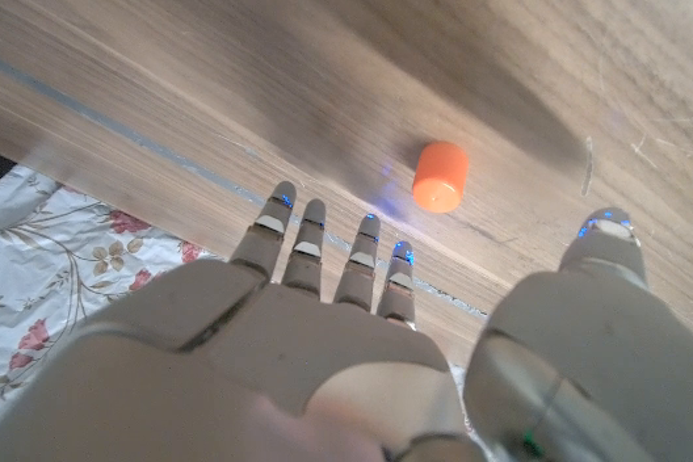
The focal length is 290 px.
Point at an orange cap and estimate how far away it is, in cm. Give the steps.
Position in the image: (440, 176)
Edges: (417, 171), (465, 183)
Size in pixels = √((465 - 417)² + (183 - 171)²) = 49 px
Actual size ≈ 2.5 cm
Distance from the camera = focal length · actual size / size in pixels = 290 · 2.5 / 49 = 14.8 cm
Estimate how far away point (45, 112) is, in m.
0.261
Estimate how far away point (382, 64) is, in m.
0.132
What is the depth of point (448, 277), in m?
0.286
